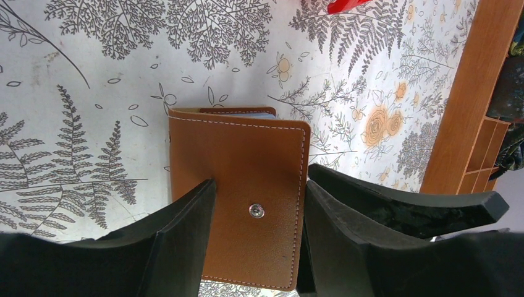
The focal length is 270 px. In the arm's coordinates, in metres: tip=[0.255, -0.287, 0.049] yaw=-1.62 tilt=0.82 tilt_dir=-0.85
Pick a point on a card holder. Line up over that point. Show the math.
Card holder: pixel (248, 151)
Where the gripper would land: (259, 184)
Offset right in the image ≈ -0.009 m
Offset up in the image ≈ 0.022 m
Image right, in the arm's axes = (cos(yaw), sin(yaw)) = (cos(-1.62), sin(-1.62)) = (-0.049, -0.999)
Image up, in the arm's axes = (-sin(yaw), cos(yaw)) = (0.999, -0.049)
Move = offset right × image right + offset up × image up = -0.009 × (-0.049, -0.999) + 0.022 × (0.999, -0.049) = (0.022, 0.008) m
New position = tip + move = (0.255, -0.287) + (0.022, 0.008) = (0.277, -0.279) m
Length of the move = √(0.022² + 0.008²) = 0.023 m
Lined up to begin with (within 0.02 m)? 0.023 ≥ 0.02, so no
